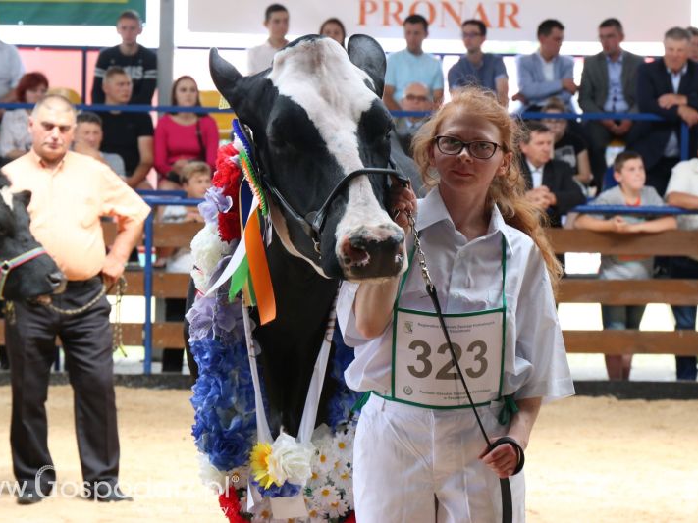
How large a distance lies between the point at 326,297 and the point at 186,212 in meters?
8.87

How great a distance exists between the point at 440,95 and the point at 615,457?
482 centimetres

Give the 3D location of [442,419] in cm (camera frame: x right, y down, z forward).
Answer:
(21, 35, 415)

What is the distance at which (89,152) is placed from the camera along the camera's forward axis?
13.4m

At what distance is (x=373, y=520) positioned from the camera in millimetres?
4217

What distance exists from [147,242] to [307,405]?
331 inches

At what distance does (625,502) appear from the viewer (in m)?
9.48

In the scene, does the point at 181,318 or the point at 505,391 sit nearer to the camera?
the point at 505,391

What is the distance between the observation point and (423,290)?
164 inches

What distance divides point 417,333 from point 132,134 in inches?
430

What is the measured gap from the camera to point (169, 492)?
381 inches

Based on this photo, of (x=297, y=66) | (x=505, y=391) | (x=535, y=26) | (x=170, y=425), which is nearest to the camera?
(x=505, y=391)

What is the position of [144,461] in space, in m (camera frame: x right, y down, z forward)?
(-1.18, 1.15, 10.77)

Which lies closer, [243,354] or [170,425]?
[243,354]

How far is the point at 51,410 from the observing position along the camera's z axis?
42.6 ft

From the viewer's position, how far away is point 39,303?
9262 millimetres

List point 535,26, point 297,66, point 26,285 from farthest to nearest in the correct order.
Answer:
point 535,26 > point 26,285 > point 297,66

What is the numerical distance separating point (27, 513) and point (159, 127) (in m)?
6.06

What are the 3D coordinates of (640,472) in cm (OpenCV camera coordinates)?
(165, 119, 1058)

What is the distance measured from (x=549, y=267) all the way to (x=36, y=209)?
5077 millimetres

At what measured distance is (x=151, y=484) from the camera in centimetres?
992

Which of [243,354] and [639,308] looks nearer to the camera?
[243,354]

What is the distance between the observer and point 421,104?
1481cm
